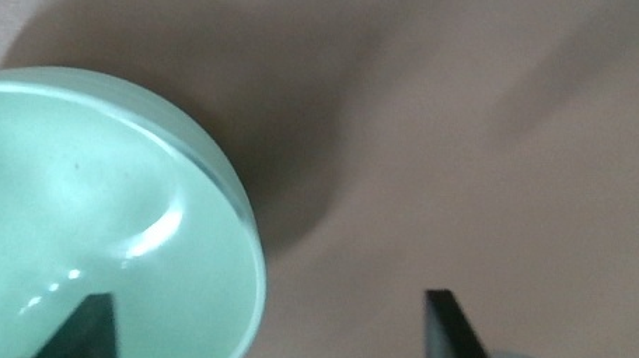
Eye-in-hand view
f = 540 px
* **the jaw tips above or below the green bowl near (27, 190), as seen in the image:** below
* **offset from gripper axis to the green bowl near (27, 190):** 9.3 cm to the left, 2.3 cm up
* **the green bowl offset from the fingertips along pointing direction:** 3.9 cm
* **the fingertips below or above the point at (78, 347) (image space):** above
